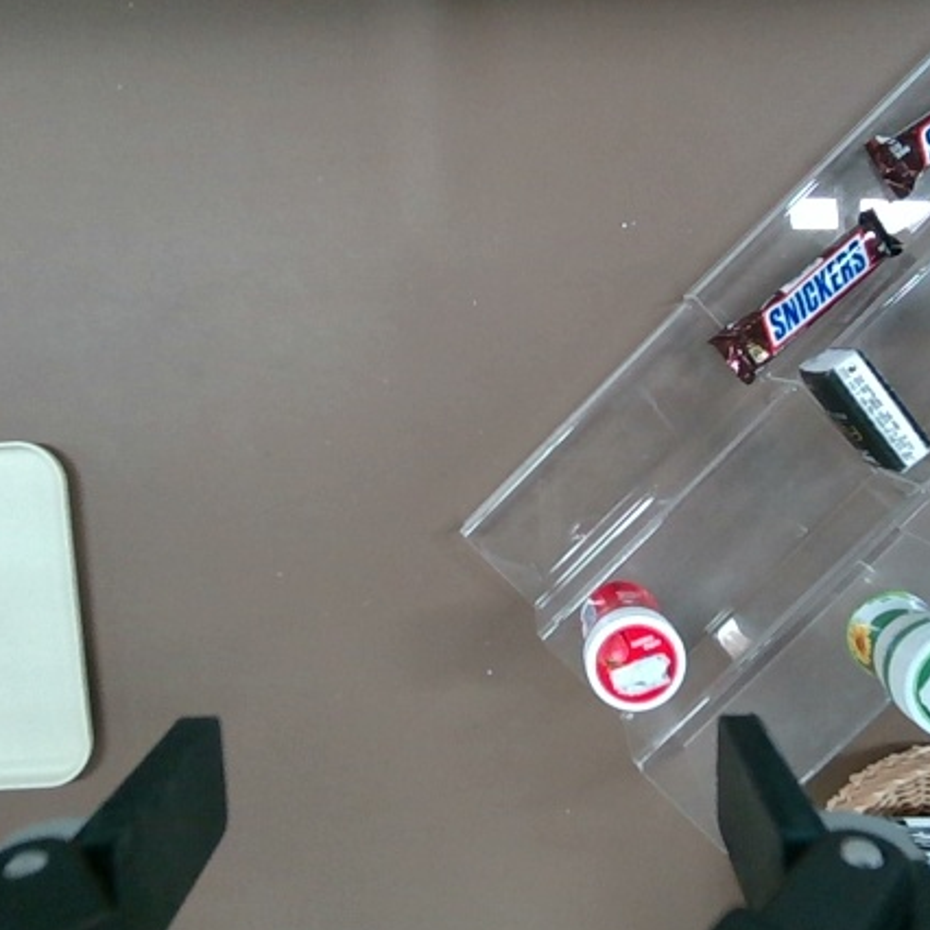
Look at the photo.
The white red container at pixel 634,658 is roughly 48 millimeters across.
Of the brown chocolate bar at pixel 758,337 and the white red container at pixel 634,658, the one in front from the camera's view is the white red container.
